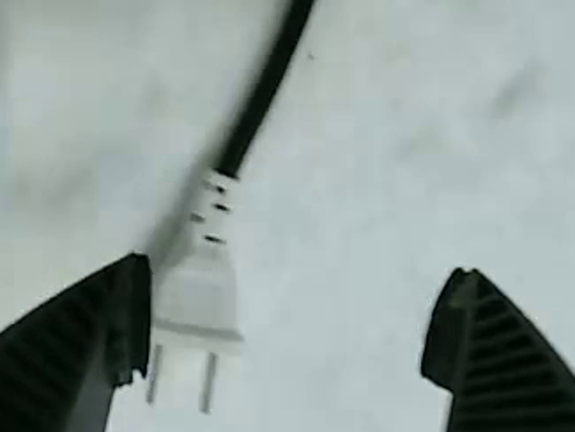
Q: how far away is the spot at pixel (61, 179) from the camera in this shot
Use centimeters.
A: 17.2 centimeters
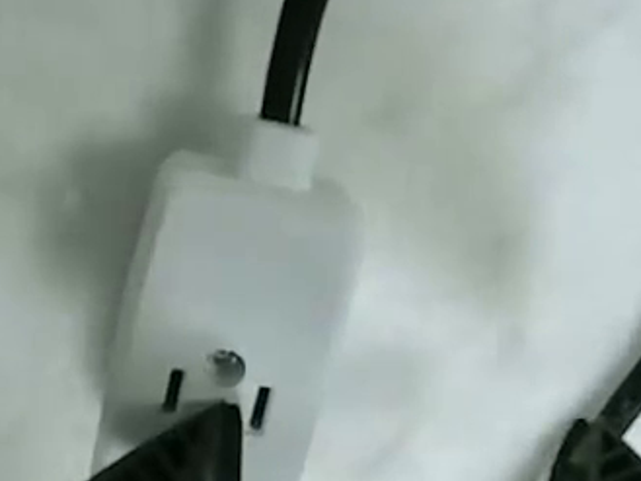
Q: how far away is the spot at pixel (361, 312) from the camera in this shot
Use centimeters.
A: 14.1 centimeters
